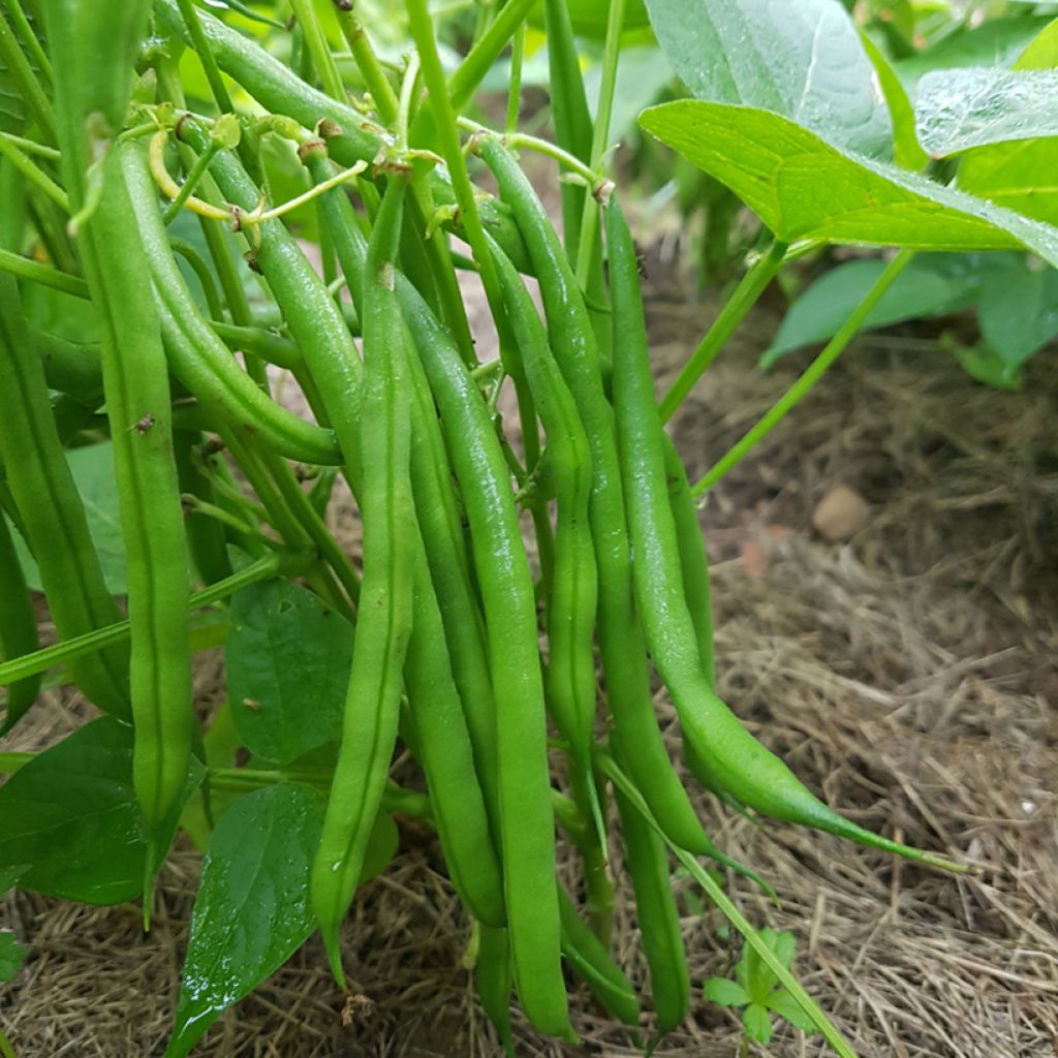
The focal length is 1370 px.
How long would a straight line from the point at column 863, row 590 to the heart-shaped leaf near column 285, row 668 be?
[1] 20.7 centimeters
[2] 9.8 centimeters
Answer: 1
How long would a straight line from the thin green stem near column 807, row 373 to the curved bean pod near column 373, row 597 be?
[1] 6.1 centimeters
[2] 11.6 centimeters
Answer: 2
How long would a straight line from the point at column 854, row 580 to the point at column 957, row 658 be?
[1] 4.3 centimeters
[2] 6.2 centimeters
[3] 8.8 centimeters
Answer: 1
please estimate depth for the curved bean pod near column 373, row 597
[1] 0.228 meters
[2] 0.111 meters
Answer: 1
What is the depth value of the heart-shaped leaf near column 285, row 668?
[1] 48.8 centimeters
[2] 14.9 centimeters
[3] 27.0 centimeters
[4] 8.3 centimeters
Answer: 3
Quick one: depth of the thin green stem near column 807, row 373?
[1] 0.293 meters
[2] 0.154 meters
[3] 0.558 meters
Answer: 1
